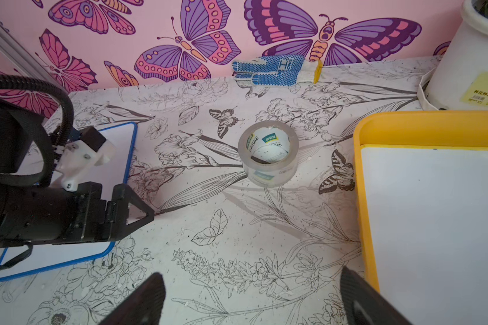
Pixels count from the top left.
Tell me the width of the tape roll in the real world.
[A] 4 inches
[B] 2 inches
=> A
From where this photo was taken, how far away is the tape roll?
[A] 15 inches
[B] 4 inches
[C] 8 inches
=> A
